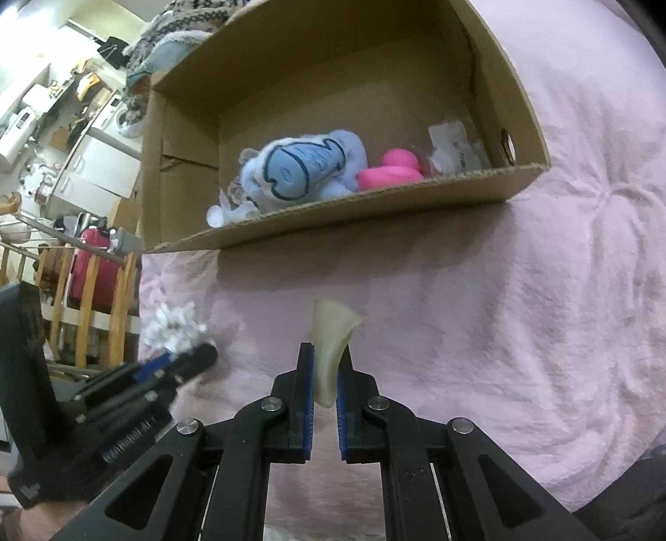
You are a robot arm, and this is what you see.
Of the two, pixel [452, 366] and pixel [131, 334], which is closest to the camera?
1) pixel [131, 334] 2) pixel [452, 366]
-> 2
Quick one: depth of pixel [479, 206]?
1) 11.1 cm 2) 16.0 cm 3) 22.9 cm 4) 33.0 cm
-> 2
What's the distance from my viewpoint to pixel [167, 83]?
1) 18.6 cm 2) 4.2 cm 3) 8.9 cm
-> 1
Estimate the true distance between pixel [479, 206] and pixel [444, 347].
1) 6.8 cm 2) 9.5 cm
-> 2
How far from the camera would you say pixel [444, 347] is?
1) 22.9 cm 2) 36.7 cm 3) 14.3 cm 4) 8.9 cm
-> 3
